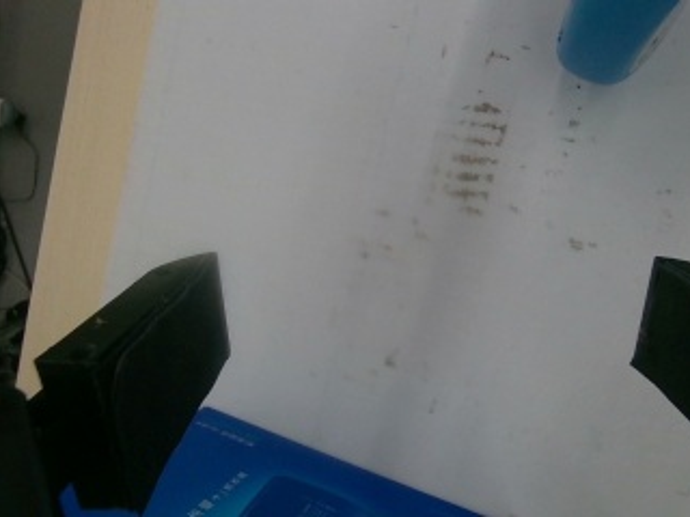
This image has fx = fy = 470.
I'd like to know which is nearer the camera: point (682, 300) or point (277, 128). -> point (682, 300)
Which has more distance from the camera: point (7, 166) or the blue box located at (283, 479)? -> point (7, 166)
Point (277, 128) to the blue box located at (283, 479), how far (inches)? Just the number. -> 9.3
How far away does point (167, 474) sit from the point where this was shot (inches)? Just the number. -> 11.0
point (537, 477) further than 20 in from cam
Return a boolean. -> false
